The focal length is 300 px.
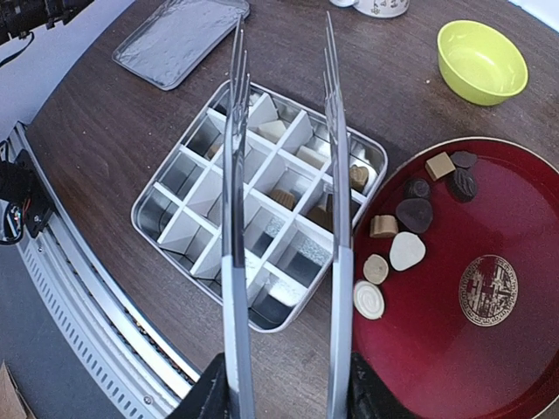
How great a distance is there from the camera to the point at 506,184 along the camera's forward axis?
25.3 centimetres

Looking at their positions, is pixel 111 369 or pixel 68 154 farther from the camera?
pixel 68 154

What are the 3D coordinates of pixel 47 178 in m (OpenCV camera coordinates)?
(-0.390, -0.047, 0.381)

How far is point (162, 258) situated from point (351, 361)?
0.272 metres

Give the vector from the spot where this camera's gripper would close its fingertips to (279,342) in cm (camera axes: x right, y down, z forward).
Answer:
(-0.5, 7.4, 17.1)

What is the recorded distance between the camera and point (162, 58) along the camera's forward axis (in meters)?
0.385

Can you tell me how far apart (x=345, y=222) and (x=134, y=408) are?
1.144 ft

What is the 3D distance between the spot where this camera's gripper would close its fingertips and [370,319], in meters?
0.180

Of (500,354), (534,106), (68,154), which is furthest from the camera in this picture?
(68,154)

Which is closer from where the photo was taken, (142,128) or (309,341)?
(309,341)

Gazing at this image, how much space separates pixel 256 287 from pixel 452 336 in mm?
191

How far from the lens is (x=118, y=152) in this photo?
14.08 inches

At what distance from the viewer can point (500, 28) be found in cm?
30.5

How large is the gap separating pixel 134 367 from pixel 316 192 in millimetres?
282

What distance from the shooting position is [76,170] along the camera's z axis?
1.207 ft

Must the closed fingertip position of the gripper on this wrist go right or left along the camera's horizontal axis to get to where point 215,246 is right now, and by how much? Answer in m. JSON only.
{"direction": "left", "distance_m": 0.060}

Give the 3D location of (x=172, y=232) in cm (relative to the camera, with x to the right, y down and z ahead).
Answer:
(-10.3, 2.4, 26.1)

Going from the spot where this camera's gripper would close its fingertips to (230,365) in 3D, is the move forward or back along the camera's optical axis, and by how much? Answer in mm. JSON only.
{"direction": "back", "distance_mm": 19}

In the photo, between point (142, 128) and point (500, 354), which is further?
point (142, 128)

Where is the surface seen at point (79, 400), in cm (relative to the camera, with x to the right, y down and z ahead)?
(-27.4, 26.0, 27.3)

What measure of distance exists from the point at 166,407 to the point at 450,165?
1.282 feet

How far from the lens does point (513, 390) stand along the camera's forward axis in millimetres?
198

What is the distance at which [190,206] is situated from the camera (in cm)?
26.7

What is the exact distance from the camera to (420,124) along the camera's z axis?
0.955 feet

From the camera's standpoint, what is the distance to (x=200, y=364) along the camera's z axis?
10.59 inches

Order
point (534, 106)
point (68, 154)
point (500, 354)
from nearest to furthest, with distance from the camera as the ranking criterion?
point (500, 354), point (534, 106), point (68, 154)

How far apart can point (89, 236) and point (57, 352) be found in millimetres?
180
